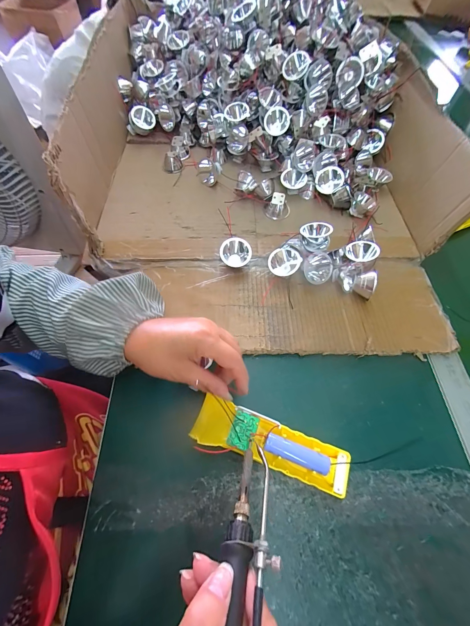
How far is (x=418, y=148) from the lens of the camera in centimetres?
44.8

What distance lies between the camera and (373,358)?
1.123 feet

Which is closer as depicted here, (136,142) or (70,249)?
(136,142)

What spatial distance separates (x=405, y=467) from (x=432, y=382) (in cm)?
10.9

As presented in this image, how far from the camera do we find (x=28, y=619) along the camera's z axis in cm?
18.6

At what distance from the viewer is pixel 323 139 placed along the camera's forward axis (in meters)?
0.465

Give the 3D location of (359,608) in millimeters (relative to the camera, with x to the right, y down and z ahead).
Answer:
(107, 254, 231)

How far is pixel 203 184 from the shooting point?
18.84 inches

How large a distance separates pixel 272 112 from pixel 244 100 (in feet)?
0.213

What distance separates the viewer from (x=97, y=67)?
1.398 ft

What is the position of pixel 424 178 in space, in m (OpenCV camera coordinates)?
(0.300, -0.213, 0.425)

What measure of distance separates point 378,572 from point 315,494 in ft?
0.249

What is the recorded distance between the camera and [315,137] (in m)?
0.472

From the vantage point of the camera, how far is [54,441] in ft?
0.730

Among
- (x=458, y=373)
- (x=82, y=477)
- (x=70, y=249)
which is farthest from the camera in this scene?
(x=70, y=249)

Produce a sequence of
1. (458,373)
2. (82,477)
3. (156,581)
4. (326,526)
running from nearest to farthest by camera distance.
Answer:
(156,581) < (326,526) < (82,477) < (458,373)

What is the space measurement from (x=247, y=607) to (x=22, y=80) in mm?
2510

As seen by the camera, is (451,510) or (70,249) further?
(70,249)

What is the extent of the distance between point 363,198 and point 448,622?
1.628 ft

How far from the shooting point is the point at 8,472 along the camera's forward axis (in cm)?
18.3

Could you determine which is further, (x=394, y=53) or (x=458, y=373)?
(x=394, y=53)

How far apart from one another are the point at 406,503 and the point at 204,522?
201 millimetres

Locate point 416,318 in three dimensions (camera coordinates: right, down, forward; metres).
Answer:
(0.249, 0.007, 0.367)
